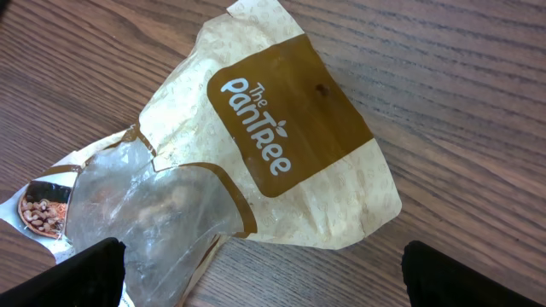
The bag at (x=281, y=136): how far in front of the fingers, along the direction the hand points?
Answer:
Approximately 4.9 cm.
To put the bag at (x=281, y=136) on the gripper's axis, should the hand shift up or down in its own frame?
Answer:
Up.
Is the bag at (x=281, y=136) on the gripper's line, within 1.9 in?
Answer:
Yes.
